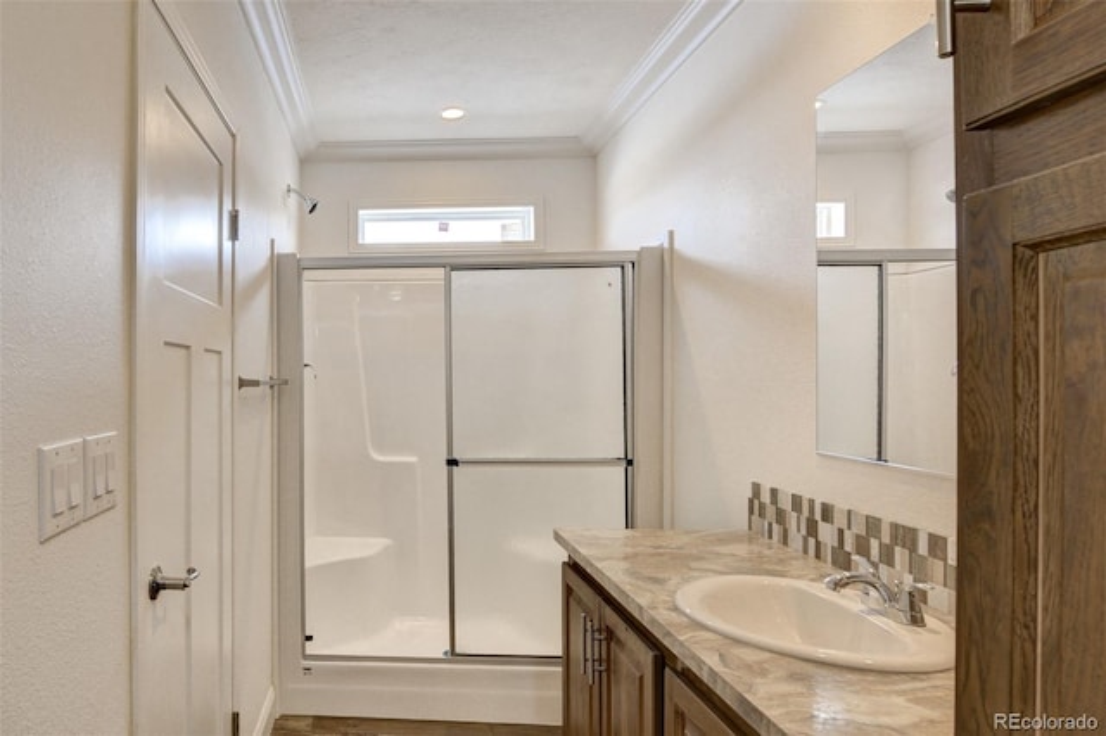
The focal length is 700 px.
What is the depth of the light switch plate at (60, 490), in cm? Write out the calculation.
Edges: (60, 441), (60, 533)
Actual size ≈ 13.0 cm
Size in the image = 533 - 441 = 92 px
Depth = focal length × actual size / size in the image = 700 × 13.0 / 92 = 98.9 cm
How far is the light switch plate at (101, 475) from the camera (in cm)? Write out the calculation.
Edges: (101, 433), (101, 513)
Actual size ≈ 12.8 cm
Size in the image = 513 - 433 = 80 px
Depth = focal length × actual size / size in the image = 700 × 12.8 / 80 = 112.0 cm
